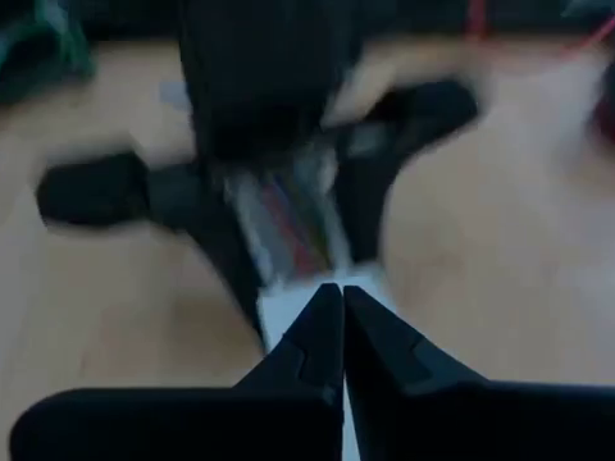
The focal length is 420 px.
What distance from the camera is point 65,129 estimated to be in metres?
0.317

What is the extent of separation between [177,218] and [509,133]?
0.252 meters

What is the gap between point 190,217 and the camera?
161 mm

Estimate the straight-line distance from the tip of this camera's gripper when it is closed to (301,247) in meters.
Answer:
0.067

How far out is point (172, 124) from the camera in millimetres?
318

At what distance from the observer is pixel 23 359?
8.36 inches

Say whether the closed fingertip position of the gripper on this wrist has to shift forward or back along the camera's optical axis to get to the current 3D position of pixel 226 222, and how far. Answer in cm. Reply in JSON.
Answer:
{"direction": "forward", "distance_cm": 5.5}

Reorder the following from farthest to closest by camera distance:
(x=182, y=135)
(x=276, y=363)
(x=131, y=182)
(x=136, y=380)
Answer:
1. (x=182, y=135)
2. (x=136, y=380)
3. (x=131, y=182)
4. (x=276, y=363)

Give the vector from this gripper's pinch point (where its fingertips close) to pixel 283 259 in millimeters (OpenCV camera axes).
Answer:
(-17, -7, 64)

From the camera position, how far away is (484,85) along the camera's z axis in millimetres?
339

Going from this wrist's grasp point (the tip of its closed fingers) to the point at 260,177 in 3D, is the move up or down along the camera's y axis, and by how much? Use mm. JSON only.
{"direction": "up", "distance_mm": 41}

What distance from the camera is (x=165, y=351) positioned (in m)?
0.215

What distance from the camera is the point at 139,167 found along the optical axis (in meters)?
0.158

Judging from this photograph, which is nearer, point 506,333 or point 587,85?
point 506,333

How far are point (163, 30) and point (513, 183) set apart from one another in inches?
13.29

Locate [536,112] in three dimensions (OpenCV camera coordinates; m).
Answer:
(0.172, -0.089, 0.319)

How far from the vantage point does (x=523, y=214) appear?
10.36 inches

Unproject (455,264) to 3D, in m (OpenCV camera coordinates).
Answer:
(0.085, 0.020, 0.243)

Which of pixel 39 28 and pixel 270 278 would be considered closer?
pixel 270 278

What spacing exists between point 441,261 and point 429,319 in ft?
0.124

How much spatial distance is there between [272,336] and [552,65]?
1.106 ft

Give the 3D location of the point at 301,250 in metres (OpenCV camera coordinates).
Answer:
(-0.003, 0.008, 0.175)

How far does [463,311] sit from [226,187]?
5.63 inches

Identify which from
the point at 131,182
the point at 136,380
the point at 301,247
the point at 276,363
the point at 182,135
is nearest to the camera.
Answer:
the point at 276,363

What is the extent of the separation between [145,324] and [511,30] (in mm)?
389

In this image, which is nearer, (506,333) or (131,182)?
(131,182)

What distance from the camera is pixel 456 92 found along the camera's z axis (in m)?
0.175
